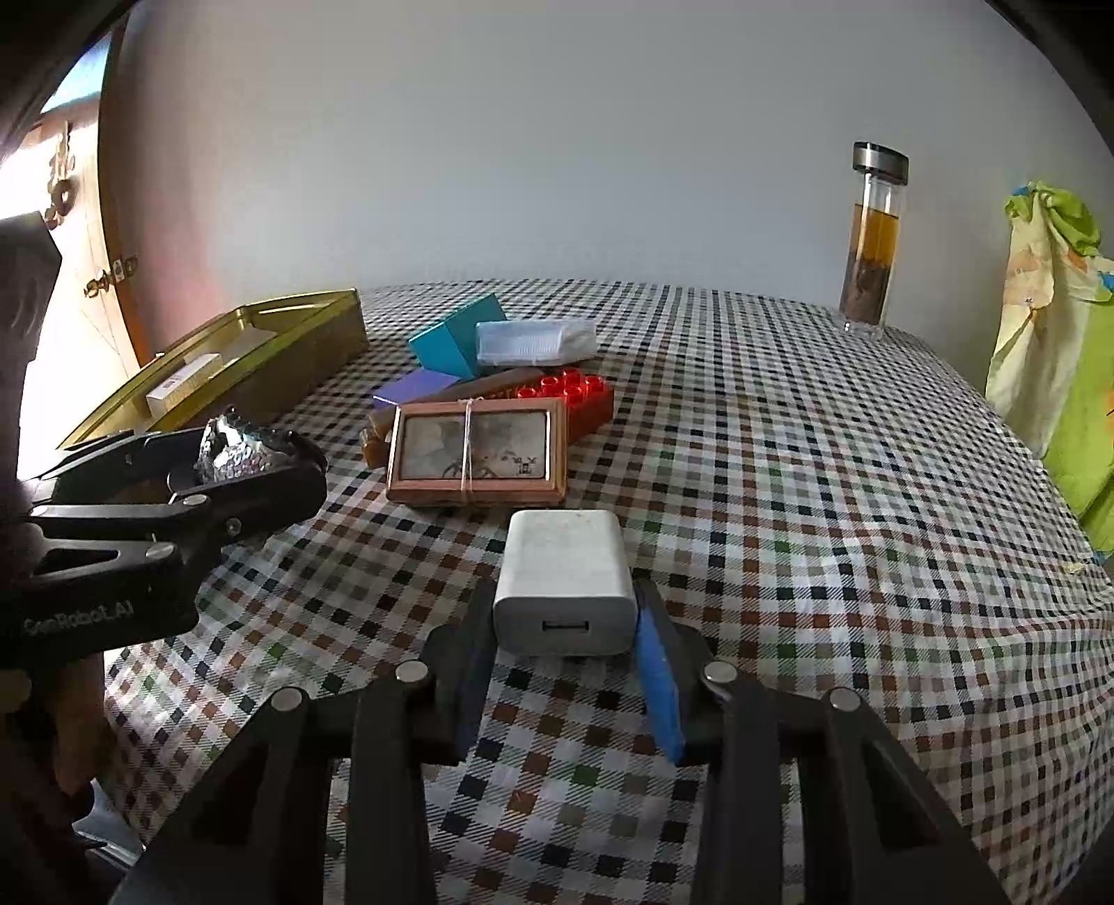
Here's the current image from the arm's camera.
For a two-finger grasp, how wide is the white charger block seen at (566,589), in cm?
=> 3.4
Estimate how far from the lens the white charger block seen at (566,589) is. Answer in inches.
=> 4.1
